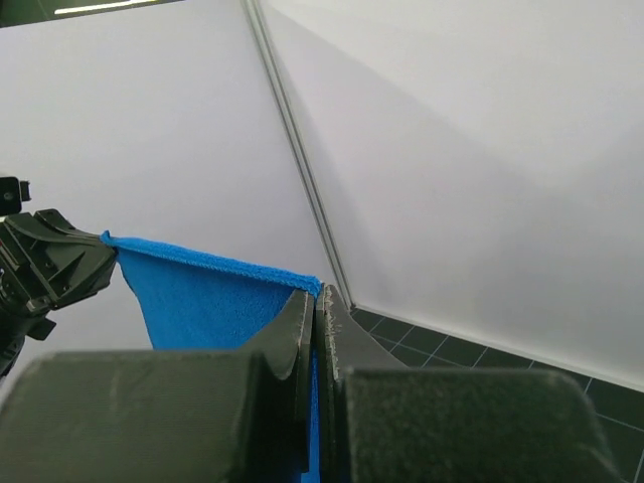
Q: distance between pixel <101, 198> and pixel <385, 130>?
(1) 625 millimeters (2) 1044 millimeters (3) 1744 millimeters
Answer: 1
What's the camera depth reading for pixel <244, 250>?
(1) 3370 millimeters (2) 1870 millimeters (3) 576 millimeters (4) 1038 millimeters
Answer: 4
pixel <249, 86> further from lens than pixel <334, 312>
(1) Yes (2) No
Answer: 1
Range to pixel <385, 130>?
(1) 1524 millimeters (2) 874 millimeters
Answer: 2
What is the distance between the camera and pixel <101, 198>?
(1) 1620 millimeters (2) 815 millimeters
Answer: 2
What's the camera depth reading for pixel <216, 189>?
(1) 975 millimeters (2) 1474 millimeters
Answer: 1
